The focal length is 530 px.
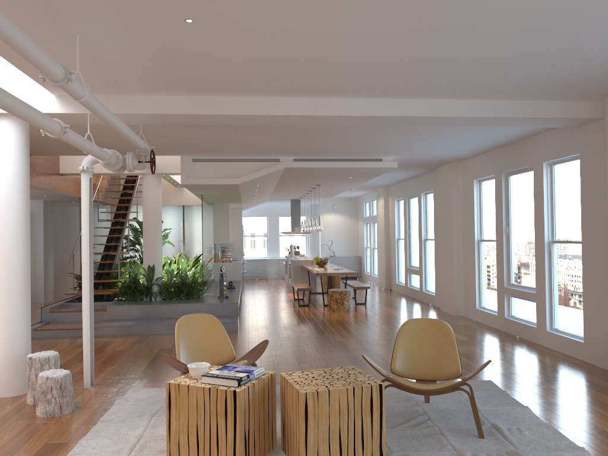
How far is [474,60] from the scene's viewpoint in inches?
161

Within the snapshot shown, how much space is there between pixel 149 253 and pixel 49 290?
471 centimetres

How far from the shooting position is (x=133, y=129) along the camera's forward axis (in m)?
6.09

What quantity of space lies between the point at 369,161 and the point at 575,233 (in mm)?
3265

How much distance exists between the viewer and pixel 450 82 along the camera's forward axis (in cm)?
470

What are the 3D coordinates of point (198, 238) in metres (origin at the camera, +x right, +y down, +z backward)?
(-2.72, 0.28, -13.51)

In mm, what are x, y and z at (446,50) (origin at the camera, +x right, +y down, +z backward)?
(1046, -1304, -3874)

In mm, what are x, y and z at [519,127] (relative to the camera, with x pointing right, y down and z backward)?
(2575, -1201, -6282)

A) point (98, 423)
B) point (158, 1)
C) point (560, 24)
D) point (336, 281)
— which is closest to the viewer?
point (158, 1)

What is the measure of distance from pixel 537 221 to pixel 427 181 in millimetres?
4252

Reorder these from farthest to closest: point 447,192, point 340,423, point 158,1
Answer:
point 447,192
point 340,423
point 158,1

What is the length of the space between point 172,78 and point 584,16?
122 inches

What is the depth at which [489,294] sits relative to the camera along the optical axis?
8.38 meters

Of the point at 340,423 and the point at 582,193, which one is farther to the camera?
the point at 582,193

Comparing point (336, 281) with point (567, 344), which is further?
point (336, 281)

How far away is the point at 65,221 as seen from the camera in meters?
13.3

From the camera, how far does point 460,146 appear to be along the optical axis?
299 inches

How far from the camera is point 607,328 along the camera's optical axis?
5.51 meters

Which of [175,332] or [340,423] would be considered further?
[175,332]

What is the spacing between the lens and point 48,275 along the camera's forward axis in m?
12.3

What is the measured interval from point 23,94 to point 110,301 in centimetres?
510

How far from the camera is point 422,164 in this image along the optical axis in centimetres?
956

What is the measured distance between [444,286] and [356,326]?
2302 millimetres
